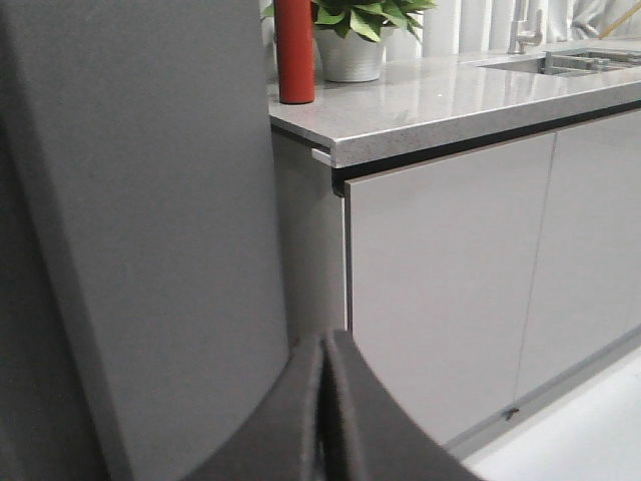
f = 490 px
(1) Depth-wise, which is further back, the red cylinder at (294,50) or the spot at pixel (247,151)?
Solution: red cylinder at (294,50)
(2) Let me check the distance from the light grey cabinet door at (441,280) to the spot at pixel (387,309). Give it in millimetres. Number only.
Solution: 129
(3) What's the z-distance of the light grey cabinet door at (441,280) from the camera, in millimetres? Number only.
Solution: 923
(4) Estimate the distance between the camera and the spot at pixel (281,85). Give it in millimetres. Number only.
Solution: 955
